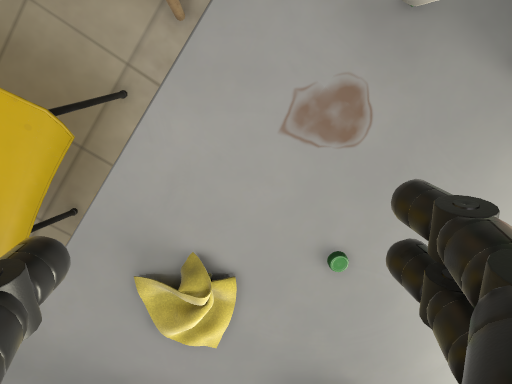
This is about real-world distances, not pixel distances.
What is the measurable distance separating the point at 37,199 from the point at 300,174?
0.573 meters

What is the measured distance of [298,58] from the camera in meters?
0.392

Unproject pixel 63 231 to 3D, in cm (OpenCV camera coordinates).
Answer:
(-65.2, 13.4, 123.0)

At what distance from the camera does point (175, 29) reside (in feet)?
3.388

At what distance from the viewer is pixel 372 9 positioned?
380 mm

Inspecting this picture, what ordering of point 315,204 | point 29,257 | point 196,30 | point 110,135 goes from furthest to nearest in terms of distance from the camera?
1. point 110,135
2. point 315,204
3. point 196,30
4. point 29,257

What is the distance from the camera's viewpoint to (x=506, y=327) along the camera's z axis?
0.057 meters

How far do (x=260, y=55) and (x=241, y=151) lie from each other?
10.7 cm

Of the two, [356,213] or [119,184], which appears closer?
[119,184]

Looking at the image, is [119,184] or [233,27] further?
[119,184]

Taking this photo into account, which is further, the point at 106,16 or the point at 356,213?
the point at 106,16

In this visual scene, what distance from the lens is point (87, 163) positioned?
1.152m

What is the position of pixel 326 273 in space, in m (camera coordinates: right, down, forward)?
(0.096, 0.111, 0.494)

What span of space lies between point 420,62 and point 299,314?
358 millimetres

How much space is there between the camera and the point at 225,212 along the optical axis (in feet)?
1.480

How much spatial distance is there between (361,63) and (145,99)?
840 millimetres

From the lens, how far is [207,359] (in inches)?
21.01

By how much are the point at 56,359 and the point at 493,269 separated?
1.952 feet

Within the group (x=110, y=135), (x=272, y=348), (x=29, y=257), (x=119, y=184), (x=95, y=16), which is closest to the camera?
(x=29, y=257)

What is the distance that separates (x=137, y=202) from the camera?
0.438m

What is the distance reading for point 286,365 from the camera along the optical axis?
549mm

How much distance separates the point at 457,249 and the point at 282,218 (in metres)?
0.373

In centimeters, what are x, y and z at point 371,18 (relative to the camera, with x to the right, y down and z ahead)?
(12.2, -18.3, 38.3)
